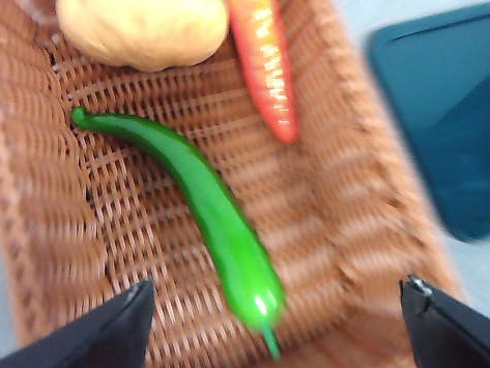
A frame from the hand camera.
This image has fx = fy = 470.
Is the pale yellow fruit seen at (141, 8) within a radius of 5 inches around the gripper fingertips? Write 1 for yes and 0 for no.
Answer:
0
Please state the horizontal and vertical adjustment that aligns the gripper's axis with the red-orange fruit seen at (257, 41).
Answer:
left by 0.5 inches, then up by 2.4 inches
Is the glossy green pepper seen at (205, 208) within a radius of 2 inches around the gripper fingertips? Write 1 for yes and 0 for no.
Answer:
0
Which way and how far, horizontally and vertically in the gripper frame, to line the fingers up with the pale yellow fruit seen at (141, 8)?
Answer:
left by 2.8 inches, then up by 3.1 inches
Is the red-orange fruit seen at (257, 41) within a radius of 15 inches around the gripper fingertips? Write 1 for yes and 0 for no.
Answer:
1
